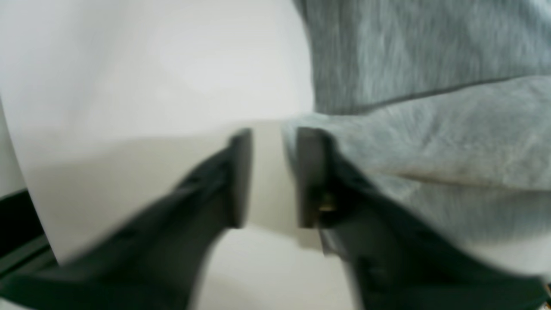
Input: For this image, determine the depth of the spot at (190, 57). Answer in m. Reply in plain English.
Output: The estimated depth of the spot at (190, 57) from the camera is 0.181m.
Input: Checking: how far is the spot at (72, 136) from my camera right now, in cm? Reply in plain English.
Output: The camera sees the spot at (72, 136) at a depth of 21.9cm.
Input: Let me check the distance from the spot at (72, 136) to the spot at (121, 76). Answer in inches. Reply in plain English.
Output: As the crow flies, the spot at (72, 136) to the spot at (121, 76) is 3.3in.
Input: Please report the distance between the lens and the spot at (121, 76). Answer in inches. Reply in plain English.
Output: The spot at (121, 76) appears at a camera distance of 7.7in.
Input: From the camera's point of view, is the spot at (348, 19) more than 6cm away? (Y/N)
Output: Y
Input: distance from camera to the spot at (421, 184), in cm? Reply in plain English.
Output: The distance from the camera to the spot at (421, 184) is 15.6cm.
